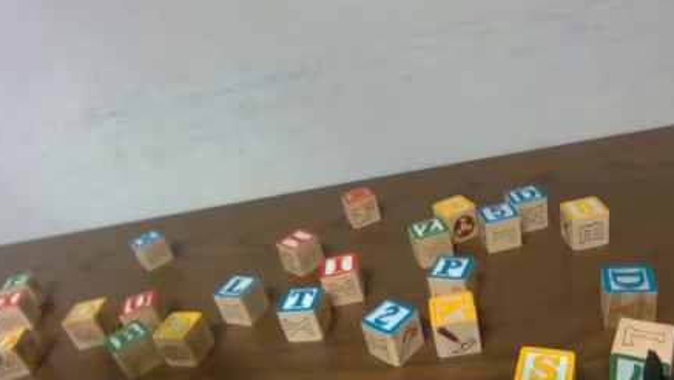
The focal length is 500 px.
Find the true width of the red-faced cube near (x=341, y=278). Give it in cm. Number only. 3.0
Which is more close to camera, the red-faced cube near (x=341, y=278) or the block near (x=546, y=365)? block
